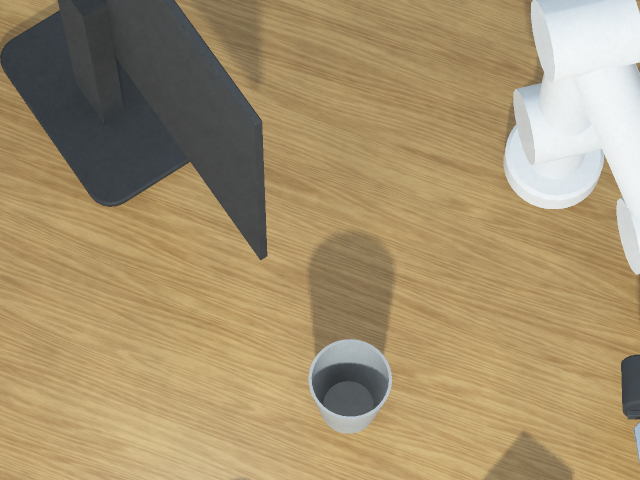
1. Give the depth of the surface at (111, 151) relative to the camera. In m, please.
2.51
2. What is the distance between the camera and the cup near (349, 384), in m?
2.44
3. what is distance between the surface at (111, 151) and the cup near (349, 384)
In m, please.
0.35
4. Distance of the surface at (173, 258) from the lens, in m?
2.49
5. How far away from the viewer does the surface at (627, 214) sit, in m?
2.37
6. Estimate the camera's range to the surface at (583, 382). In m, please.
2.45
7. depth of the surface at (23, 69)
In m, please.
2.54
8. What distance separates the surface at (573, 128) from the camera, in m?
2.35
